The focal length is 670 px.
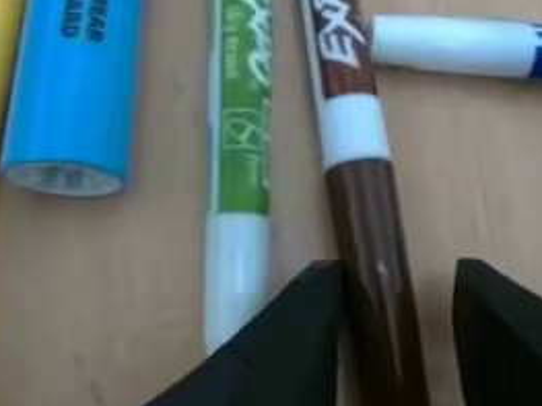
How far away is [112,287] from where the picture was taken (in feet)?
0.35

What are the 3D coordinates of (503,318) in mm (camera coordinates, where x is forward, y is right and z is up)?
(81, 29, -14)

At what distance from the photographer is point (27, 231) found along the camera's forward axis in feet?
0.35

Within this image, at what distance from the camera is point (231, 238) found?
0.333 ft

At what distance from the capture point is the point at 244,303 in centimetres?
9.9

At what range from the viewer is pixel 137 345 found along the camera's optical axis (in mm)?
106

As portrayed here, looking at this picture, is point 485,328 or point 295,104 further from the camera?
point 295,104

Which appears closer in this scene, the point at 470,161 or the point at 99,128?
the point at 99,128

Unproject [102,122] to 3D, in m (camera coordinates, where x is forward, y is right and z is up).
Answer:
(0.098, -0.024, 0.012)

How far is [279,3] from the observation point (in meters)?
0.12

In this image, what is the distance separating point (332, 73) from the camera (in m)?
0.11

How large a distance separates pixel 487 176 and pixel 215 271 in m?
0.05

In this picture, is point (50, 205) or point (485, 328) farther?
point (50, 205)

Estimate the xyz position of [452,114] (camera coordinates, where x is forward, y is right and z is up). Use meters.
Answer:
(0.120, 0.034, 0.016)

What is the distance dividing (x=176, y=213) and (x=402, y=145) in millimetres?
42

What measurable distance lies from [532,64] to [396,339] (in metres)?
0.06

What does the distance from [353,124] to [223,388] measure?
0.177 ft

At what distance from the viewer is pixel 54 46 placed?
0.10 metres

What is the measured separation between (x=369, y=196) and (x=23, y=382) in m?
0.06

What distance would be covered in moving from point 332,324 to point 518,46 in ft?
0.21

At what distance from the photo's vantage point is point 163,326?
0.350ft
